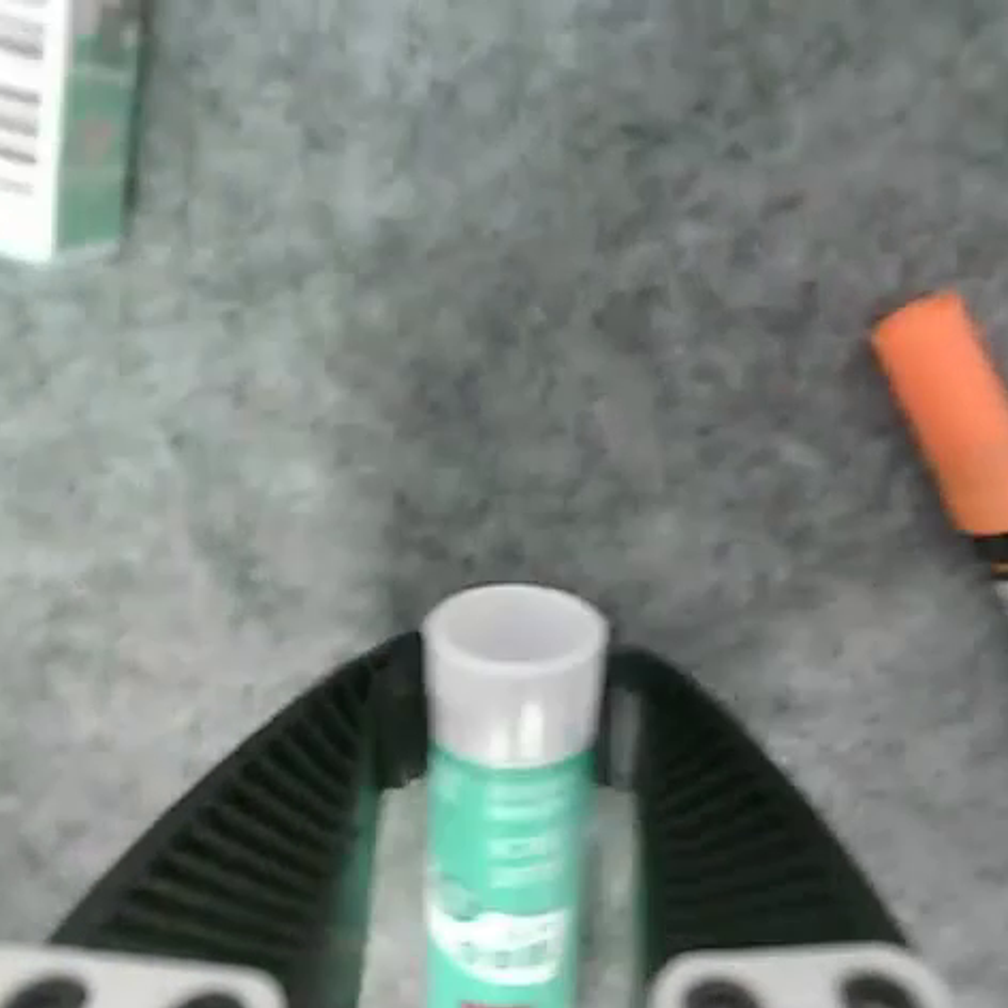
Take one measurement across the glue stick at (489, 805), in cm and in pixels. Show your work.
True size ≈ 1.9 cm
Edge pixels: (430, 805), (590, 805)
Apparent size = 590 - 430 = 160 px
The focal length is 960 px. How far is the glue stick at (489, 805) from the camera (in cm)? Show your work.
Distance from the camera = focal length · true size / apparent size = 960 · 1.9 / 160 = 11.4 cm
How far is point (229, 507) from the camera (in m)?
0.119
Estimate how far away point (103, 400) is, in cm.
11.5
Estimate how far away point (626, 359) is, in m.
0.112
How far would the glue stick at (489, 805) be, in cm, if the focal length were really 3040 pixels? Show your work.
Distance from the camera = focal length · true size / apparent size = 3040 · 1.9 / 160 = 36.1 cm
